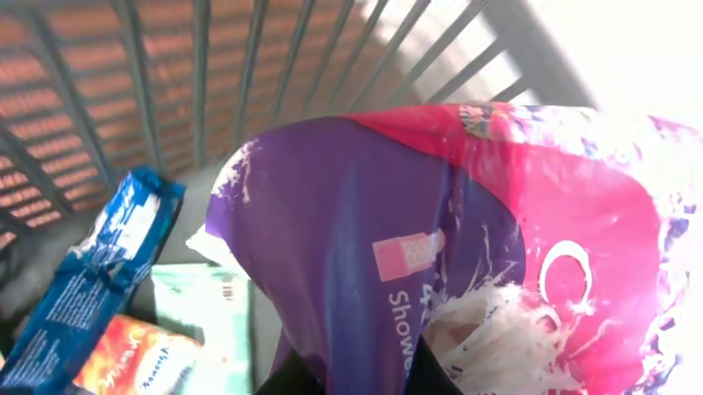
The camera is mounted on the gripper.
pixel (64,330) camera range = 10 inches
camera proximity the orange pack near (132,357) vs the pale green pack near (210,318) = The orange pack
depth gap the blue packet near (99,274) vs pixel (143,42) = 4 inches
pixel (59,203)/the basket near (200,66) farther from lens = Pixel (59,203)
lens-to-pixel (386,67) distance = 13 inches
farther of pixel (70,104) and pixel (383,59) = Pixel (383,59)
viewer distance to pixel (166,42) = 7 inches
the orange pack near (132,357) → the basket near (200,66) length = 8 inches
